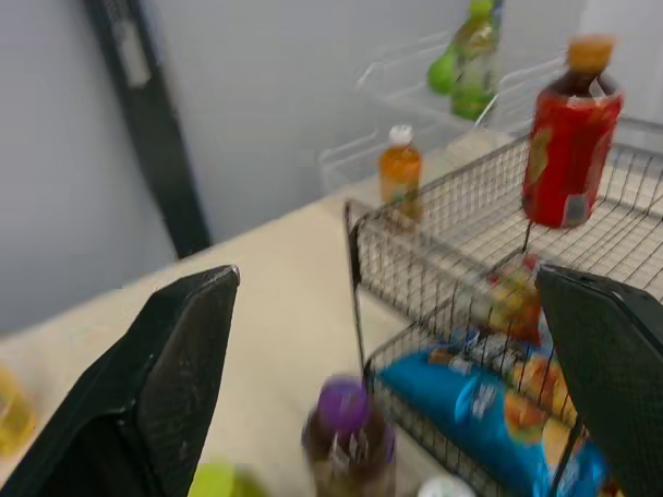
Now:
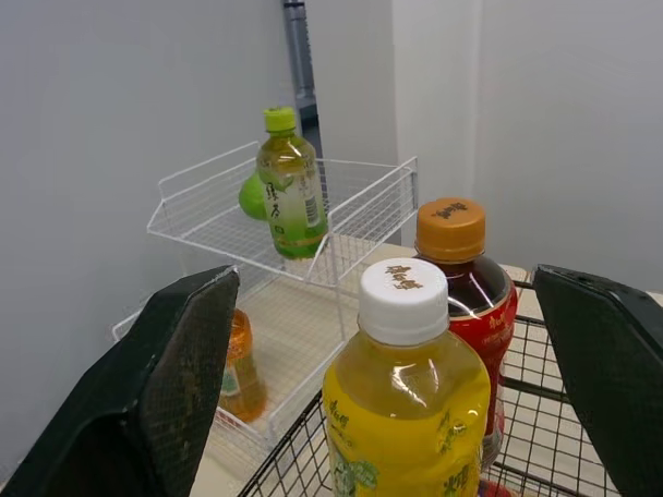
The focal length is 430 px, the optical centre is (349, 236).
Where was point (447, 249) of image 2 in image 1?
[584, 60]
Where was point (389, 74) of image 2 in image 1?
out of view
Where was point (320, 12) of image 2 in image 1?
out of view
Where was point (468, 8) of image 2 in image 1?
out of view
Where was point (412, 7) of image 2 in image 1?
out of view
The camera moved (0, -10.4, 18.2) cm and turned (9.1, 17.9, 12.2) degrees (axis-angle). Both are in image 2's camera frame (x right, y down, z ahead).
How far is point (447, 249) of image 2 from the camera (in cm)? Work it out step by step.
Match in image 1: (584, 60)
Lens distortion: small
With the camera's turn undone = (584, 60) rotated by (-9.1, -17.9, -12.2) degrees = (396, 122)
Shift in y = 122 - 249 = -127 px
Pixels from centre = 122 - 236 = -114 px
Depth = (focal length * move down - pixels from centre * move ahead) / shift = (430 * (-10.4) - (-114) * 18.2) / (-127) = (-4472 - (-2074.8)) / (-127) = -2397.2 / (-127) = 18.9 cm
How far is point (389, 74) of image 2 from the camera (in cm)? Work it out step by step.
Match in image 1: out of view, so can't triangulate
Depth by eye ~ 85.2 cm
